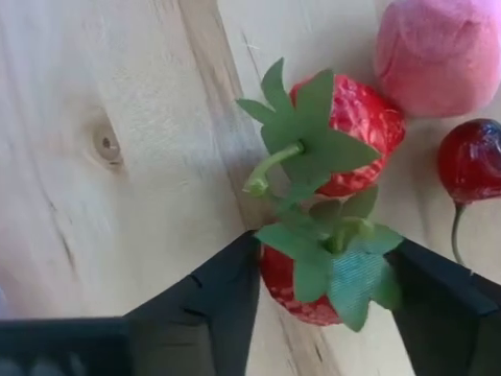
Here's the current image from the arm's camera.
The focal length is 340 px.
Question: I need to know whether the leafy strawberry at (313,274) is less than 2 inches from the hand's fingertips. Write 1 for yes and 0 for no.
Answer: 1

